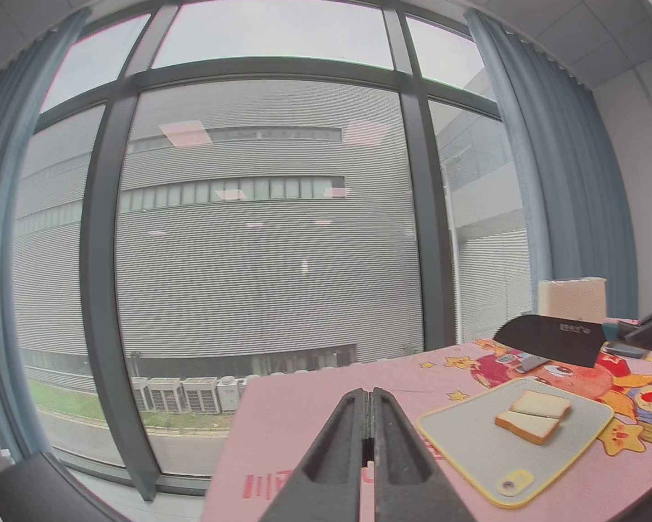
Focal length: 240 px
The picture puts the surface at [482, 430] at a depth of twenty-three centimetres.
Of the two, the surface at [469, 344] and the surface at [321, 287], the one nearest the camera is the surface at [469, 344].
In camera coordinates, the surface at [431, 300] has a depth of ninety-seven centimetres.
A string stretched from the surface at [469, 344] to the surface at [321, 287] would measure sixty-one centimetres.
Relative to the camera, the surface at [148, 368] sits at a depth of eighty-eight centimetres.
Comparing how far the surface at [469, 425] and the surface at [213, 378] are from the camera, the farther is the surface at [213, 378].
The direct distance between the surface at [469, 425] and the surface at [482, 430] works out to two centimetres.
